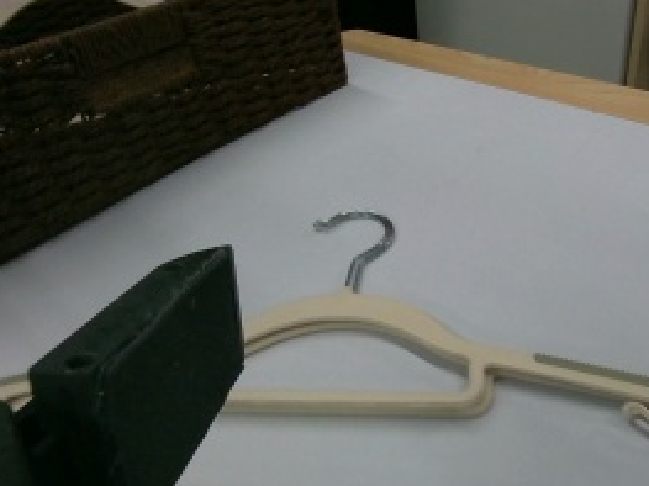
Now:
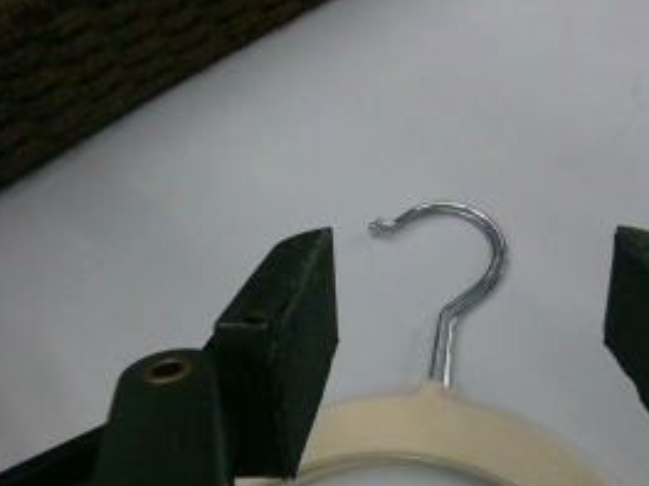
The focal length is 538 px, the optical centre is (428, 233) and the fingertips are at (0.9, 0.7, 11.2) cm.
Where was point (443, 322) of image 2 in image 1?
[355, 263]
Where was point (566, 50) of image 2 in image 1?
[440, 130]
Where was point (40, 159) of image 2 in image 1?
[101, 205]
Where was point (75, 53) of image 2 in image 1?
[131, 138]
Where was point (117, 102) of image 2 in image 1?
[151, 171]
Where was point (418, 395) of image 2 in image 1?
[339, 293]
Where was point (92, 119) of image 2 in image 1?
[137, 181]
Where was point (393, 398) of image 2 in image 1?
[325, 295]
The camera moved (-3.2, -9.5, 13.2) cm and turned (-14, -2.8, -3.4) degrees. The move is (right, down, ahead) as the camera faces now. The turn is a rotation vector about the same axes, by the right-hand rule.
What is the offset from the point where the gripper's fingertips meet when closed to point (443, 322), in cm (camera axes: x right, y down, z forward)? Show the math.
Same point in image 1: (355, 263)
Lens distortion: small
With the camera's turn undone = (355, 263) rotated by (14, 2.8, 3.4) degrees = (383, 127)
Parallax in y = 127 − 322 = -195 px
Pixels from centre = 127 − 233 = -106 px
Depth = (focal length × move down − pixels from centre × move ahead) / parallax = (538 × (-9.5) − (-106) × 13.2) / (-195) = (-5111 − (-1399.2)) / (-195) = -3711.8 / (-195) = 19.0 cm
Right of the camera = (x − centre x) × depth / focal length = (443 − 428) × 19.0 / 538 = 0.5 cm
Down from the camera = (y − centre y) × depth / focal length = (322 − 233) × 19.0 / 538 = 3.1 cm
Offset = (right, down, depth) − fingertips = (0.5, 3.1, 19.0) − (0.9, 0.7, 11.2) = (-0.4, 2.4, 7.8) cm
Is that point where the fingertips would close? no
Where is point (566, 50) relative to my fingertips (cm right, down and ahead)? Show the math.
Same point in image 1: (440, 130)
Lens distortion: small
With the camera's turn undone = (440, 130) rotated by (14, 2.8, 3.4) degrees = (479, -15)
Parallax in x = 479 − 566 = -87 px
Pixels from centre = 479 − 428 = 51 px
Depth = (focal length × move right − pixels from centre × move ahead) / parallax = (538 × (-3.2) − 51 × 13.2) / (-87) = (-1721.6 − 673.2) / (-87) = -2394.8 / (-87) = 27.5 cm
Right of the camera = (x − centre x) × depth / focal length = (566 − 428) × 27.5 / 538 = 7.1 cm
Down from the camera = (y − centre y) × depth / focal length = (50 − 233) × 27.5 / 538 = -9.4 cm
Offset = (right, down, depth) − fingertips = (7.1, -9.4, 27.5) − (0.9, 0.7, 11.2) = (6.2, -10.1, 16.3) cm
Is that point where the fingertips would close? no
